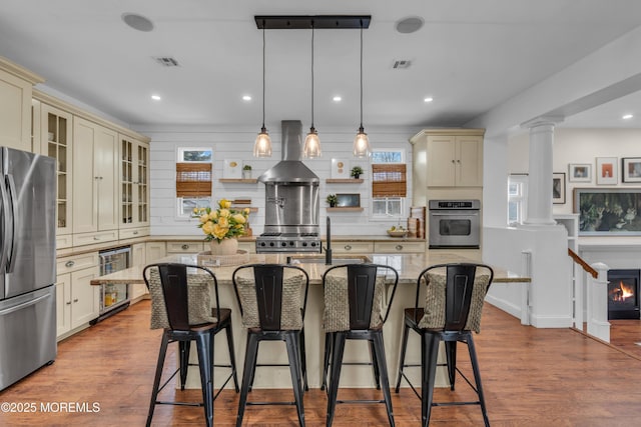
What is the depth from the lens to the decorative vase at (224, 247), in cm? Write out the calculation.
Opposite edges: (210, 248), (238, 246)
Real size across the view ≈ 20.8 cm
Size in the image = sqrt((238 - 210)^2 + (248 - 246)^2) = 28 px
Focal length ≈ 360 px
Distance = focal length * real size / size in the image = 360 * 20.8 / 28 = 267.4 cm
